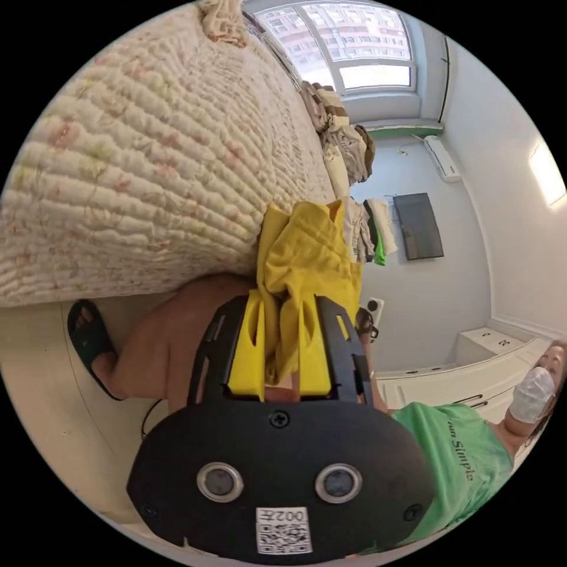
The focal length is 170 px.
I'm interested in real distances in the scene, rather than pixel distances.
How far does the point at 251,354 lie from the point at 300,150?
0.27m

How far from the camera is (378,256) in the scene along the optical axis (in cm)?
82.7

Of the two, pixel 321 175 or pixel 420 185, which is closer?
pixel 321 175

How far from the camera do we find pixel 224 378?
2.45 inches

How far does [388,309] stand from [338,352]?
256.2cm

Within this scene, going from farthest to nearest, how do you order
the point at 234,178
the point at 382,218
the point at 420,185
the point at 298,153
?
the point at 420,185 > the point at 382,218 > the point at 298,153 > the point at 234,178

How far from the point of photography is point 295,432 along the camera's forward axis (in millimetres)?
41

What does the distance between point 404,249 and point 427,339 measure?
53.74 inches

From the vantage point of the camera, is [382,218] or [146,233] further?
[382,218]

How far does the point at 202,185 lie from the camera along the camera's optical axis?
7.5 centimetres

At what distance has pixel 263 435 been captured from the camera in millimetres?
40

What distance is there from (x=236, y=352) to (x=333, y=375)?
4.6 centimetres

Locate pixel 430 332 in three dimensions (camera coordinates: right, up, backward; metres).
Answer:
(2.098, -0.622, -1.840)

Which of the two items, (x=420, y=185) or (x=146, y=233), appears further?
(x=420, y=185)

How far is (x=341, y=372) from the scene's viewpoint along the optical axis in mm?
66

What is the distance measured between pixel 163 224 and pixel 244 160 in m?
0.07

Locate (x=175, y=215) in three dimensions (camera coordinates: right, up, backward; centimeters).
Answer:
(-6.0, 4.0, -7.2)

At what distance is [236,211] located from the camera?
106 millimetres

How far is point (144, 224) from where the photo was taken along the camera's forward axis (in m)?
0.06

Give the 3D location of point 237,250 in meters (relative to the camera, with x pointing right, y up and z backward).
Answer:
(-0.041, 0.033, -0.133)

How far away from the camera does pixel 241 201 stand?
10.6 cm

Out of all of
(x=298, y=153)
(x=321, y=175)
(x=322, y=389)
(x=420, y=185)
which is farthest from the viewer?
(x=420, y=185)

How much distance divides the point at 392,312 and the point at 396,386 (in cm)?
137.8
